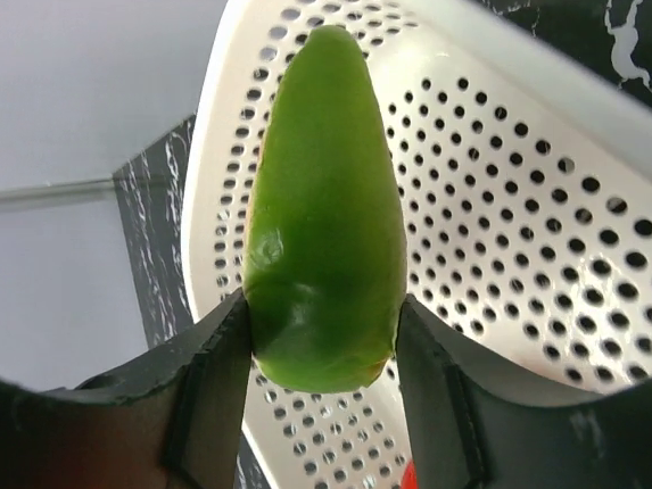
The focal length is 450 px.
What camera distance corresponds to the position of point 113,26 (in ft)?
0.84

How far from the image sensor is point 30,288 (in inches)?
27.44

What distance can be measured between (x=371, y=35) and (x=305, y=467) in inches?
8.96

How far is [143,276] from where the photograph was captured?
26.89 inches

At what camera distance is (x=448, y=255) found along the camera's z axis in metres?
0.22

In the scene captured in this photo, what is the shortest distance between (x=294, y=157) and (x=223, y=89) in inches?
4.43

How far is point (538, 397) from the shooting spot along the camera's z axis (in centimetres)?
6.5

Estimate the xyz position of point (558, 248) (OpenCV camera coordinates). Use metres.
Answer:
(0.095, 0.002, 0.181)

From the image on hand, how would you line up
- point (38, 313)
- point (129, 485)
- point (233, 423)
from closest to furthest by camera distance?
point (129, 485) < point (233, 423) < point (38, 313)

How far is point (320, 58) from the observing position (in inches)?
4.85

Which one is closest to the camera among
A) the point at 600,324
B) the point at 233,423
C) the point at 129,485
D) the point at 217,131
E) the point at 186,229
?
the point at 129,485

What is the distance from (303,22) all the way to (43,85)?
9.41 inches

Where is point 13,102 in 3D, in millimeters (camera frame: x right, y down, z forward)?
(-247, -112, 350)

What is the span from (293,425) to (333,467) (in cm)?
3.2

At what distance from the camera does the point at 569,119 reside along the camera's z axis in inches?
3.75

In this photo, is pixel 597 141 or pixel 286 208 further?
pixel 286 208

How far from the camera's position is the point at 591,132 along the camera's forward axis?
0.298 feet

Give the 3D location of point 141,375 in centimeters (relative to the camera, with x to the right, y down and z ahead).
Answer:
(-3.3, 2.4, 8.0)

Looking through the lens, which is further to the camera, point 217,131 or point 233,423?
point 217,131

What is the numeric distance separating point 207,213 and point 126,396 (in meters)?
0.21

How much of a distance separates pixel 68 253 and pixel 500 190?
733 mm

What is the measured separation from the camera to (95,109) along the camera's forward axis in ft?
1.31

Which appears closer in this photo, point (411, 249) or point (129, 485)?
point (129, 485)
